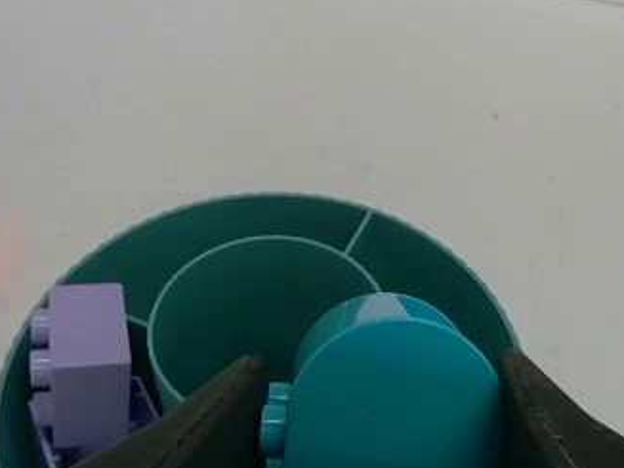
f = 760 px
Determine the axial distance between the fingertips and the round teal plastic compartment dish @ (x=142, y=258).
Close to 8.3 cm.
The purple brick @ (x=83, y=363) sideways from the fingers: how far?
7.7 cm to the left, roughly.
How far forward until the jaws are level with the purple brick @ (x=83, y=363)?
Approx. 2.3 cm.
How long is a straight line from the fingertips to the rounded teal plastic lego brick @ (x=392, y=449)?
Something like 2.2 cm.
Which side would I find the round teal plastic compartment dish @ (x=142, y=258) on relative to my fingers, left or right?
Left.
